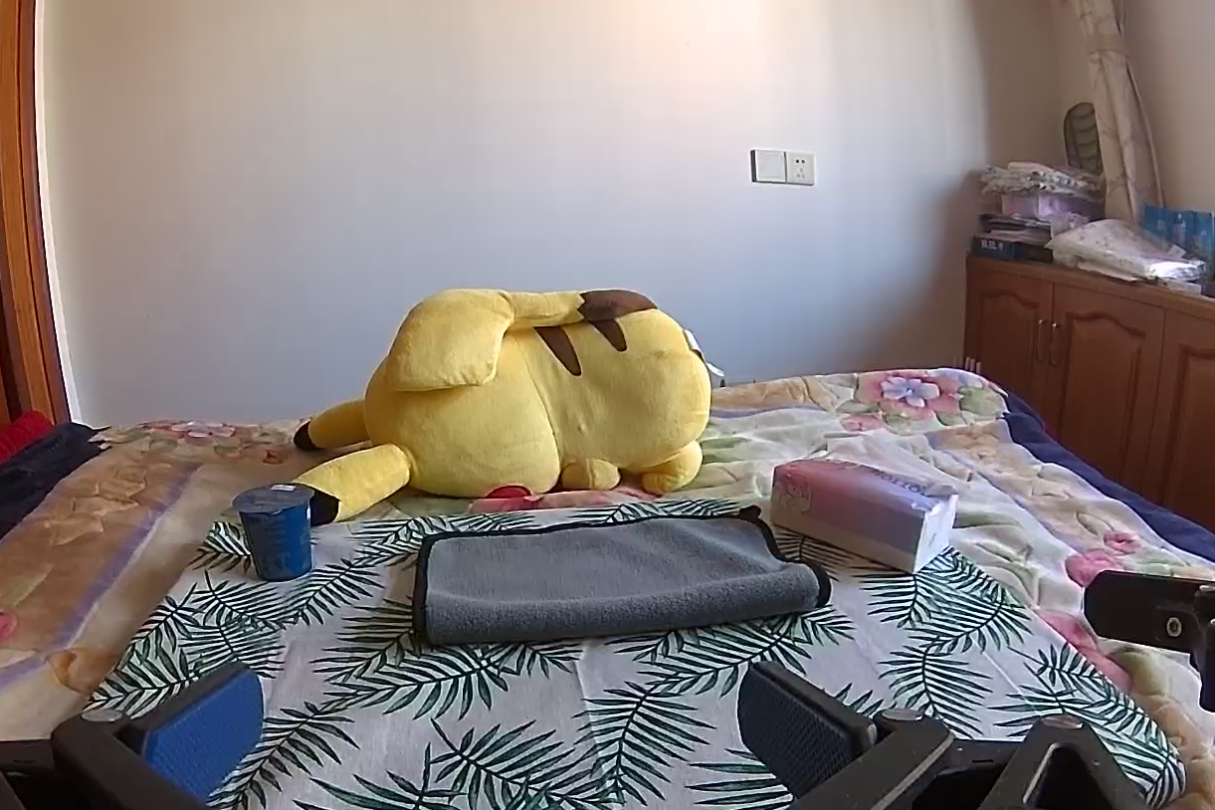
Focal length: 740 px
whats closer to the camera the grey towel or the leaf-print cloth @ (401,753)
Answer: the leaf-print cloth
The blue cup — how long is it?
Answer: 77 millimetres
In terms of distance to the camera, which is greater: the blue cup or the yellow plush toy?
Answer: the yellow plush toy
